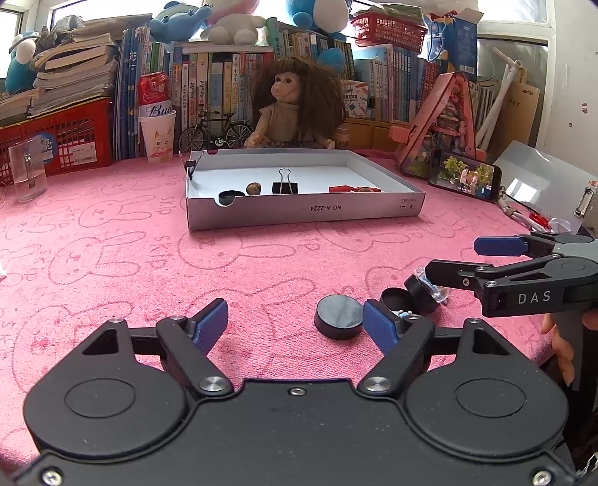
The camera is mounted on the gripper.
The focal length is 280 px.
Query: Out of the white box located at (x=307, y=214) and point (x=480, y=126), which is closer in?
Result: Pretty sure it's the white box located at (x=307, y=214).
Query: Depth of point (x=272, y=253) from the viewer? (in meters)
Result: Roughly 0.250 meters.
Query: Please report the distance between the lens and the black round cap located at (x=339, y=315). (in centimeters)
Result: The depth is 17.6 centimeters.
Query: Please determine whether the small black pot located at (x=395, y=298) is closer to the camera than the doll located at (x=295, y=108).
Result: yes
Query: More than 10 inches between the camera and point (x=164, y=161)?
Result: yes
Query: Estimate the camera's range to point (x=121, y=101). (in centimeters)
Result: Somewhere near 45.5 centimeters.
